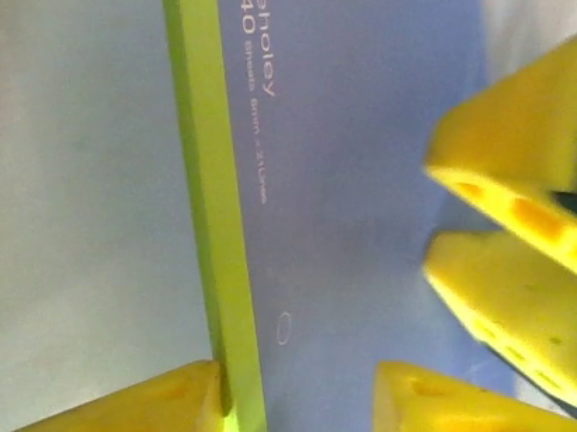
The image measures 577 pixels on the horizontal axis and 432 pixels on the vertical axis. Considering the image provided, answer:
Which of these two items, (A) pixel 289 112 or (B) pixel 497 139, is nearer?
(B) pixel 497 139

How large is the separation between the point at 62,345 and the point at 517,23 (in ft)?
0.62

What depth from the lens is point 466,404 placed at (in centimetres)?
7.5

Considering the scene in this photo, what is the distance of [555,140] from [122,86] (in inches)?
3.29

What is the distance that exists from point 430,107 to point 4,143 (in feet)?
0.41

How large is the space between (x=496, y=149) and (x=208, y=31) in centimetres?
5.8

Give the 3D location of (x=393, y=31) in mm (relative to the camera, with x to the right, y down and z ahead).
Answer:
(31, -54, 160)

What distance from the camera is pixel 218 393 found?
8.5 centimetres

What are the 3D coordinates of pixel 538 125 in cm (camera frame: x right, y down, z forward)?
(4.4, -1.6, 9.6)

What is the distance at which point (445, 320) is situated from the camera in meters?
0.20

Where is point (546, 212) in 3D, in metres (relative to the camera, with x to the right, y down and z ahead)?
(0.044, -0.001, 0.095)

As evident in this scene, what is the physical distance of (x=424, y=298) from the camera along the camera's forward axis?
0.19 meters

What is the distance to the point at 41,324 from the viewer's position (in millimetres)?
111

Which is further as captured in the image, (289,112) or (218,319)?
(289,112)

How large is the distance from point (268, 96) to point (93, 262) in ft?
0.17

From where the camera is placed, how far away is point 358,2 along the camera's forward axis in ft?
0.48

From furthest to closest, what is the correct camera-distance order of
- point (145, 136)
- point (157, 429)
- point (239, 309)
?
point (145, 136) > point (239, 309) > point (157, 429)

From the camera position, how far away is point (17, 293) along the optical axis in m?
0.11

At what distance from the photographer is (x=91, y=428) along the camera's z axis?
7.3 centimetres

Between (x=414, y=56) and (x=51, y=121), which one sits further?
(x=414, y=56)

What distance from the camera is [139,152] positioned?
0.12m

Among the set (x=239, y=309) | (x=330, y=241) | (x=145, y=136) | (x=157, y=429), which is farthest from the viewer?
(x=330, y=241)

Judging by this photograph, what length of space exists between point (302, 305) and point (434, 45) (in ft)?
0.31
